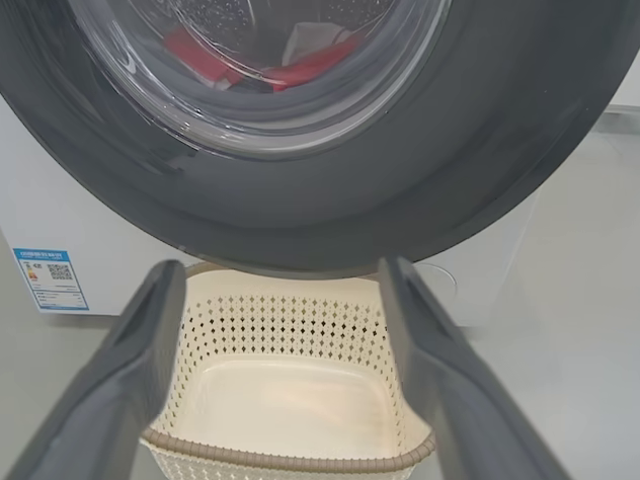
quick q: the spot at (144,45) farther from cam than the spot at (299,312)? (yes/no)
No.
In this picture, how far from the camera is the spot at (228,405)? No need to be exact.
0.58 metres.
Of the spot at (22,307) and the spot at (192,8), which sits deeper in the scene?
The spot at (22,307).
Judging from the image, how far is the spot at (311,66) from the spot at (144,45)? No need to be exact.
0.16 metres.
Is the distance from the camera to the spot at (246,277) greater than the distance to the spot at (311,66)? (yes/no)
Yes.
